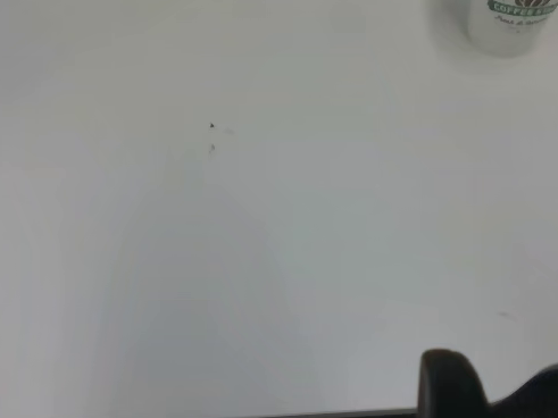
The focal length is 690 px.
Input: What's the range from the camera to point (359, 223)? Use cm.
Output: About 50.7 cm
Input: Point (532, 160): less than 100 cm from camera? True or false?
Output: True
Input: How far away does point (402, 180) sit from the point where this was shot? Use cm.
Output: About 52.3 cm
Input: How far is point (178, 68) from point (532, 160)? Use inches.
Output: About 11.4 in
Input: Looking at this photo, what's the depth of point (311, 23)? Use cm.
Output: About 59.5 cm
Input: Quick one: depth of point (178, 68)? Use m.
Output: About 0.577 m
